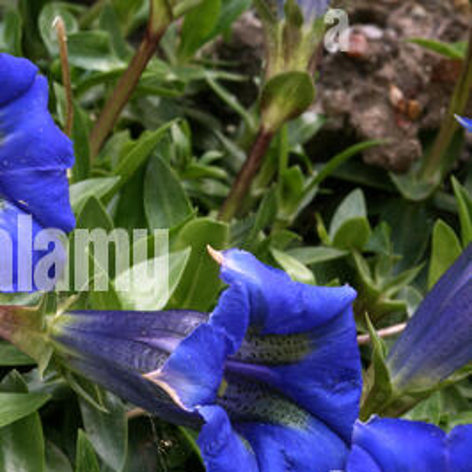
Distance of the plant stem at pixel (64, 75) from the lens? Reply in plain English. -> Measured from the camera, the plant stem at pixel (64, 75) is 28.2 centimeters away.
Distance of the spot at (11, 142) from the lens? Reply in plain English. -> Measured from the camera, the spot at (11, 142) is 26.0 centimeters away.
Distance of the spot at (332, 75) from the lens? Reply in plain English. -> Measured from the camera, the spot at (332, 75) is 36.0 centimeters away.
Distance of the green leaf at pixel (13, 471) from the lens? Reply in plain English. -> Measured from the camera, the green leaf at pixel (13, 471) is 25.4 centimeters away.
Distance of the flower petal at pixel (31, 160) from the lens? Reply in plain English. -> Measured from the camera, the flower petal at pixel (31, 160) is 25.9 centimeters away.
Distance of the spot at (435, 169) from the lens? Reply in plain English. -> Measured from the camera, the spot at (435, 169) is 35.3 centimeters away.
